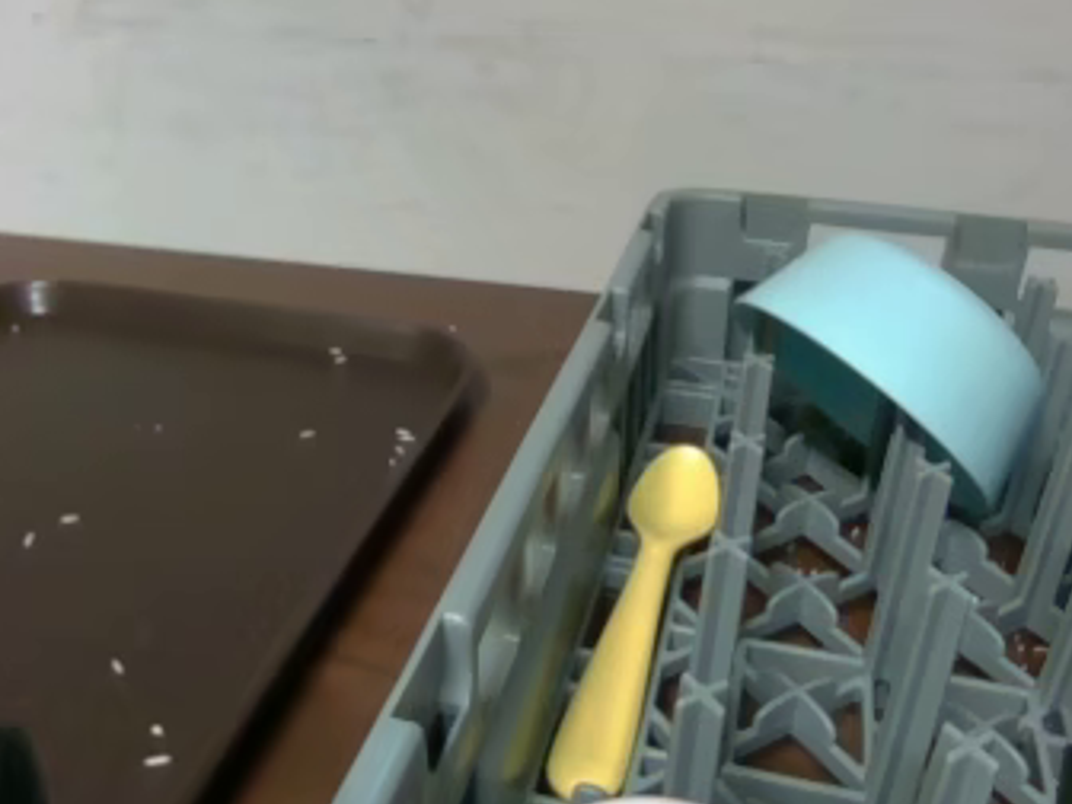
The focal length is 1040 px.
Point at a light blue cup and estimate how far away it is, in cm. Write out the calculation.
Location: (894, 339)
Opposite edges: (774, 275), (1026, 433)
Apparent size = √((1026 - 774)² + (433 - 275)²) = 297 px
Actual size ≈ 10.0 cm
Depth = focal length · actual size / apparent size = 1040 · 10.0 / 297 = 35.0 cm
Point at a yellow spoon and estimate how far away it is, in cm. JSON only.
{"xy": [674, 502], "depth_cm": 37.8}
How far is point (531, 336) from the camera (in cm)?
56.8
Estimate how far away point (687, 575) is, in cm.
37.4
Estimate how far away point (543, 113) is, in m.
0.575
